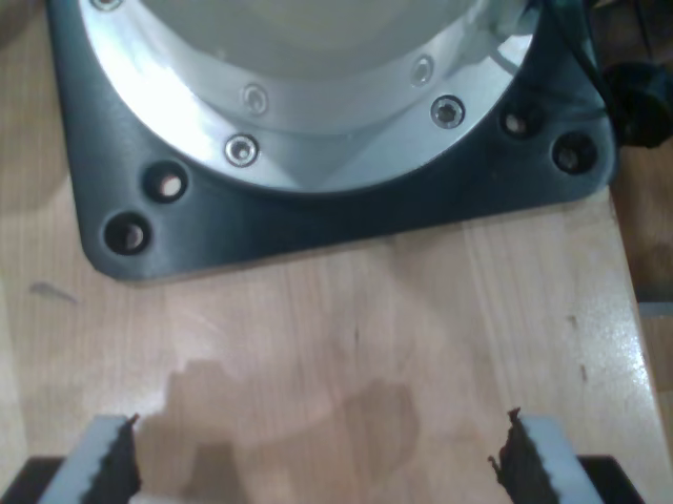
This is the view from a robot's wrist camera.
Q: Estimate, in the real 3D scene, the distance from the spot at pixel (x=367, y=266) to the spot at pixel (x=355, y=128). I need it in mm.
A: Roughly 56mm
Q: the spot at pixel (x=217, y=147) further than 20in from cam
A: No
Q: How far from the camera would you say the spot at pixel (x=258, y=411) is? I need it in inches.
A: Roughly 6.9in
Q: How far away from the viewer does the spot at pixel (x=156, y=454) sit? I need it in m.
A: Roughly 0.173m
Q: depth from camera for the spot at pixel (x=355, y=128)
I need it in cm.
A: Roughly 13.0cm
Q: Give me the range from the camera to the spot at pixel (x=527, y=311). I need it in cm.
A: Roughly 17.8cm
